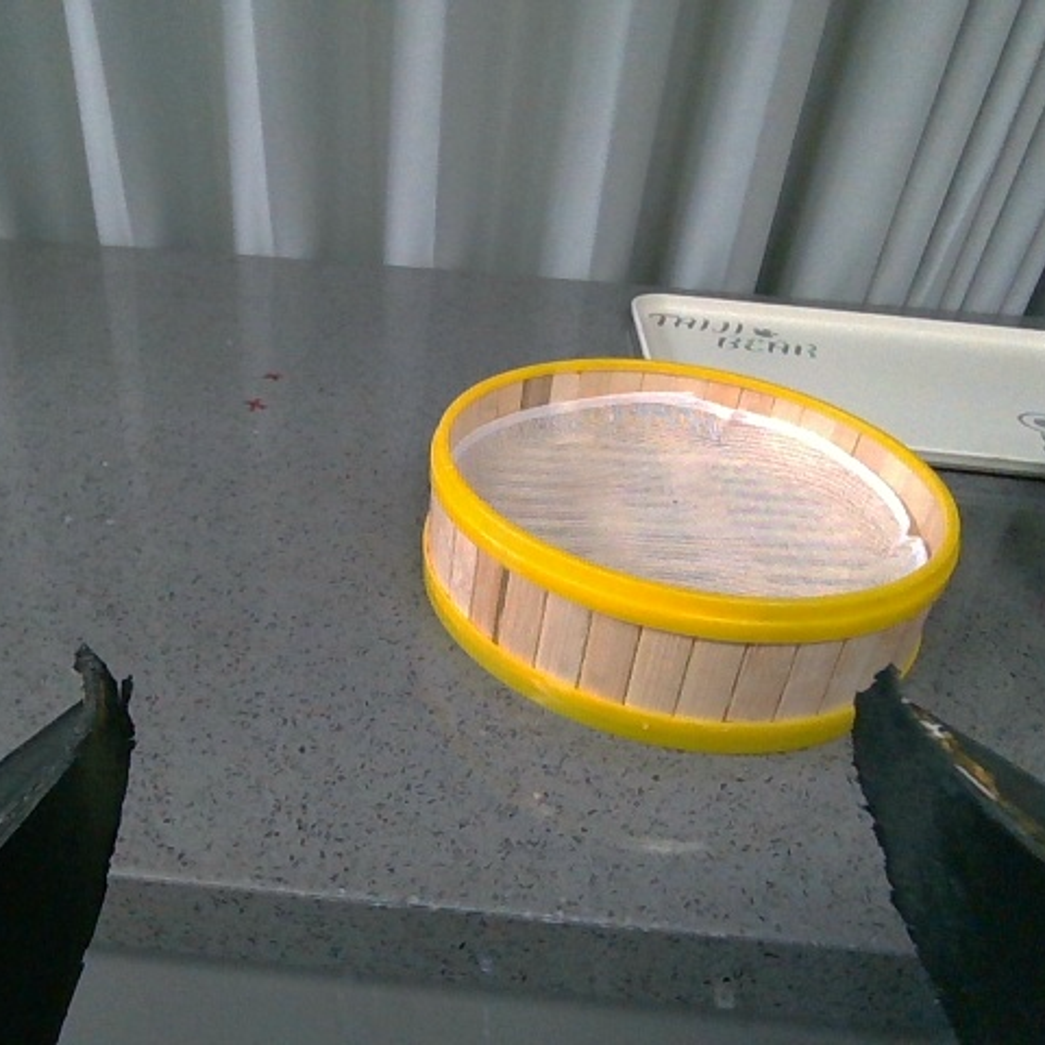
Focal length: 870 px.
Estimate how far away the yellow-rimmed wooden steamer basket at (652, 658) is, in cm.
32.4
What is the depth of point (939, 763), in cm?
8.4
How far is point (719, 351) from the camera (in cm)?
69.8
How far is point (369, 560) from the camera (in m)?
0.42
